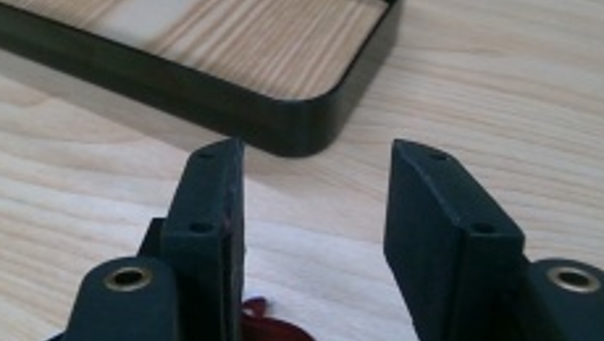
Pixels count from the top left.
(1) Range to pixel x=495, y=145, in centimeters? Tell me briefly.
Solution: Pixel x=495, y=145 is at a depth of 21.8 centimeters.
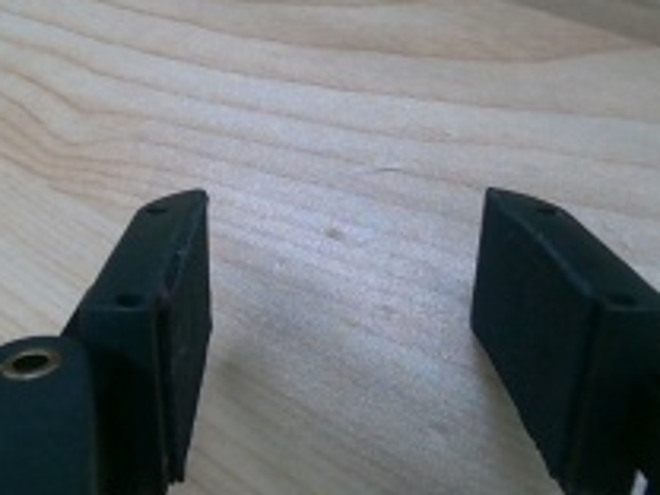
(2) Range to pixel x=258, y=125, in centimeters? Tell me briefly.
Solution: Pixel x=258, y=125 is at a depth of 13.6 centimeters.
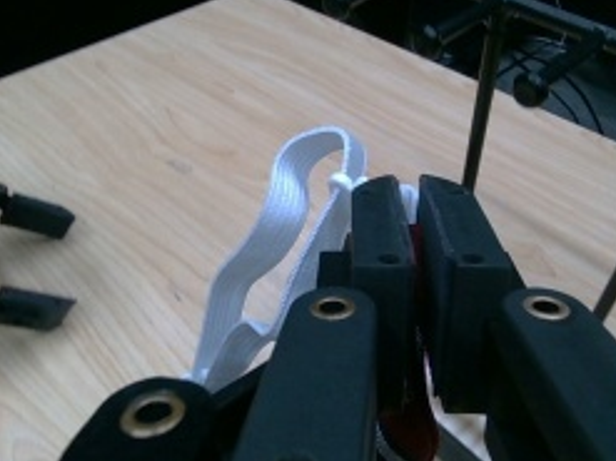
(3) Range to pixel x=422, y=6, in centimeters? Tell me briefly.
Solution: Pixel x=422, y=6 is at a depth of 134.2 centimeters.
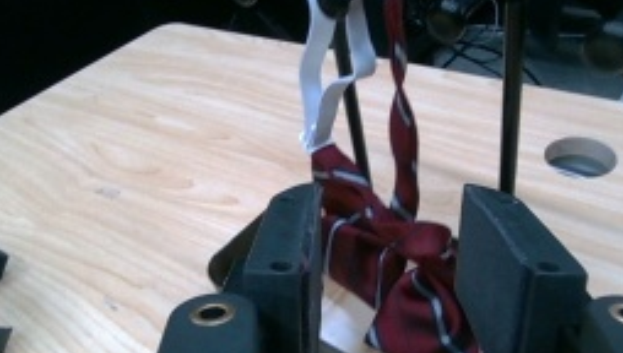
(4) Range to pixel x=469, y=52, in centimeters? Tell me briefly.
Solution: Pixel x=469, y=52 is at a depth of 179.3 centimeters.
